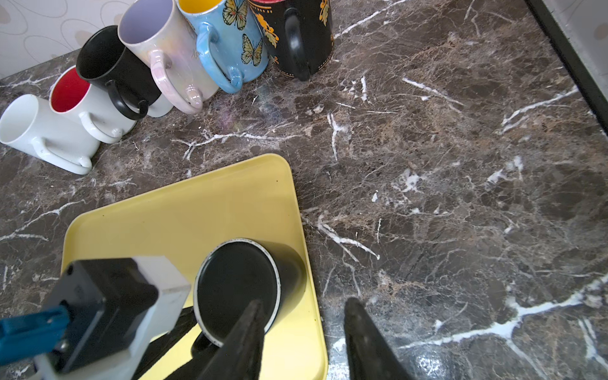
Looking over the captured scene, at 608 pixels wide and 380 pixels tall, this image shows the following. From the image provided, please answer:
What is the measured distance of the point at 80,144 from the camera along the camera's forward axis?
0.369 metres

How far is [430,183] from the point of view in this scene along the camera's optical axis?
0.854 feet

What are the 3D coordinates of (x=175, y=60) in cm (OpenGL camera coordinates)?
(-17.5, 16.5, -28.9)

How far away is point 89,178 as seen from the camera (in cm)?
38.8

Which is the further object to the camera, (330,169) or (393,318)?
(330,169)

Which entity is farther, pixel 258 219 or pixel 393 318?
pixel 258 219

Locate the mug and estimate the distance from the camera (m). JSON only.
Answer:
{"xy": [237, 283], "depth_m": 0.177}

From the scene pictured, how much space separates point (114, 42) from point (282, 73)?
0.258 m

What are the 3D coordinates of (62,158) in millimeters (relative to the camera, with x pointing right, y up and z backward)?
(-376, 46, -335)

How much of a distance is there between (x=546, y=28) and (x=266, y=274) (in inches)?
17.89

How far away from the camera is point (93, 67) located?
324mm

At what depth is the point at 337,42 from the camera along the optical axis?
1.126ft

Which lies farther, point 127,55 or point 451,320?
point 127,55

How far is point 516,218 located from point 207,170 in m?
0.400

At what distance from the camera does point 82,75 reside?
0.300 metres

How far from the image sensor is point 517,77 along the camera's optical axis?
0.268 meters

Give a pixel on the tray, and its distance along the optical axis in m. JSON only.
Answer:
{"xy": [163, 224], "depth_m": 0.325}

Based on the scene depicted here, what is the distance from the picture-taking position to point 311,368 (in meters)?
0.237

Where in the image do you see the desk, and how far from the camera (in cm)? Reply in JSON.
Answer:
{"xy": [464, 197], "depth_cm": 24.9}

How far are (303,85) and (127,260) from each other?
1.005 feet
